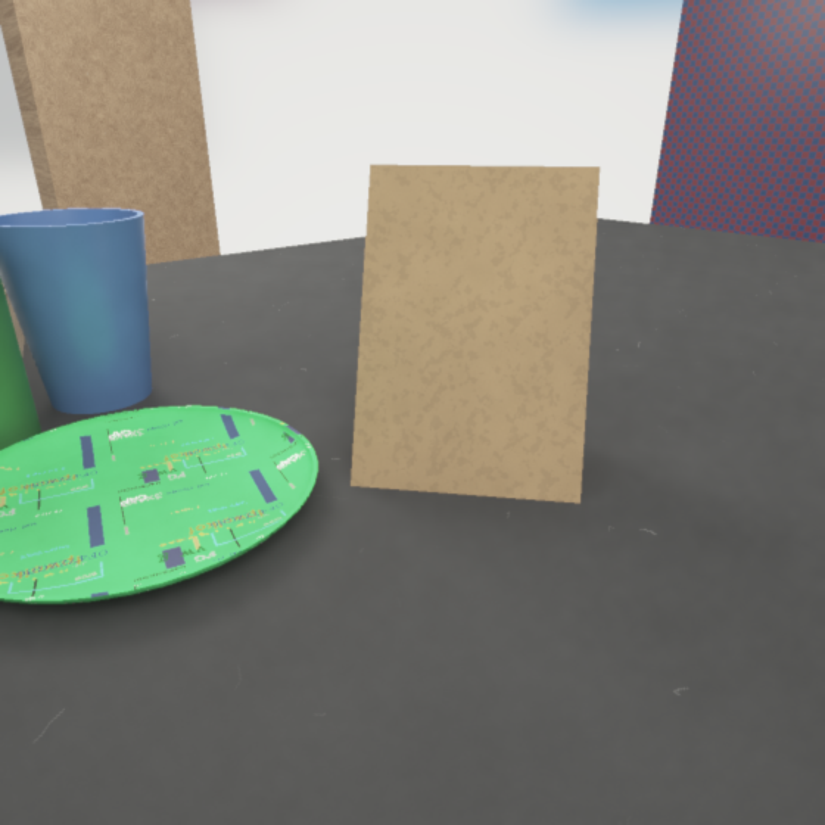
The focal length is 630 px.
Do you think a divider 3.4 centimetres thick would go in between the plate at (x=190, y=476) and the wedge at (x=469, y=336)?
no

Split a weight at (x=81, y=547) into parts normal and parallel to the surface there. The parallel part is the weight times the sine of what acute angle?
0°

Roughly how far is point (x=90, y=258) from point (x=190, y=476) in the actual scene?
12.8 centimetres

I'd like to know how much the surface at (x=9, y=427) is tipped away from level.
90°

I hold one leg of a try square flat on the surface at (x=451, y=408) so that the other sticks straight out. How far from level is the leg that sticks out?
24°

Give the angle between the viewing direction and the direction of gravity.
66°

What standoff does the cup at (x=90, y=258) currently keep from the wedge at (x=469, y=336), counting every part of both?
13.5 centimetres

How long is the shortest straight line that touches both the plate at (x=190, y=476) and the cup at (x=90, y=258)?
3.1 centimetres

